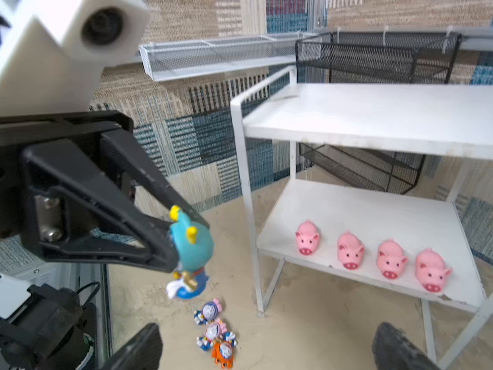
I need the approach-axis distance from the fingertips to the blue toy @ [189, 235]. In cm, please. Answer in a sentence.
Projected onto the approach axis, the distance from the fingertips to the blue toy @ [189, 235] comes to 4.1 centimeters.

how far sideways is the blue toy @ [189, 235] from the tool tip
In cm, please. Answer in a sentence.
Measured sideways from the fingers, the position of the blue toy @ [189, 235] is 3.9 centimeters to the left.

